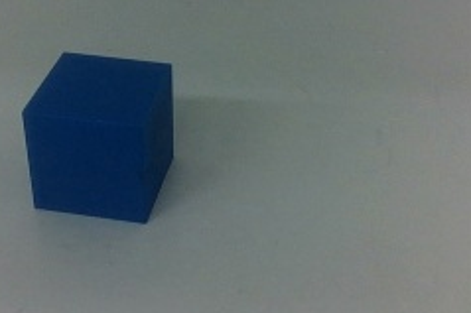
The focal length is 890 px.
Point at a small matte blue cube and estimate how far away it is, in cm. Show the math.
Position in the image: (95, 136)
Endpoints: (88, 215), (106, 57)
Apparent size = √((106 - 88)² + (215 - 57)²) = 159 px
Actual size ≈ 6.9 cm
Depth = focal length · actual size / apparent size = 890 · 6.9 / 159 = 38.6 cm
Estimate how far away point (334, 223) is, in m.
0.39
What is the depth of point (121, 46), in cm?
51.8
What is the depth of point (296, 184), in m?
0.41
